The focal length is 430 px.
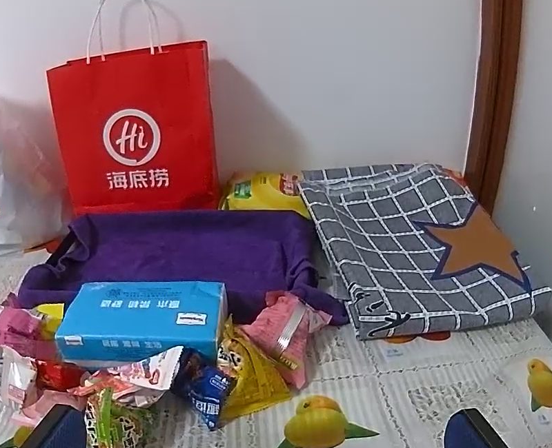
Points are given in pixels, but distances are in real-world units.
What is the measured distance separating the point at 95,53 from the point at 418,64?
0.525m

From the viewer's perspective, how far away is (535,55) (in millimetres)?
552

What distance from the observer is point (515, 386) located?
1.141ft

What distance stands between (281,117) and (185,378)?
0.473 m

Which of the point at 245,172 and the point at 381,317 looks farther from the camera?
the point at 245,172

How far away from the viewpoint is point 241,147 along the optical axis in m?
0.709

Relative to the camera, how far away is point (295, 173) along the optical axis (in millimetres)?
737

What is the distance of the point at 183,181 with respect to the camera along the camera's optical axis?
60.4cm

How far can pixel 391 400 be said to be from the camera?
1.149 feet

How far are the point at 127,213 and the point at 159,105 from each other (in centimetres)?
17.3

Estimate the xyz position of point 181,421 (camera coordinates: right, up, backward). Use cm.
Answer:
(-8.1, -16.7, -33.0)

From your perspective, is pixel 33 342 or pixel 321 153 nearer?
pixel 33 342

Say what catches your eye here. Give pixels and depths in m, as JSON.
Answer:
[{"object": "blue box", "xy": [142, 321], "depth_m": 0.360}, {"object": "purple cloth bin", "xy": [181, 249], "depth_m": 0.580}, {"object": "green packet", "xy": [112, 431], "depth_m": 0.267}]

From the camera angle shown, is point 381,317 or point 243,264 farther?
point 243,264

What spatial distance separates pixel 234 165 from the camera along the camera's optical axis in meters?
0.722

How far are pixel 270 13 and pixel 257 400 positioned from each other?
0.549m

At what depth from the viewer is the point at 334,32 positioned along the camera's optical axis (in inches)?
24.80

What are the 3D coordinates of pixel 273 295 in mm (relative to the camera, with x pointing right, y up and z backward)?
(-2, -70, -414)
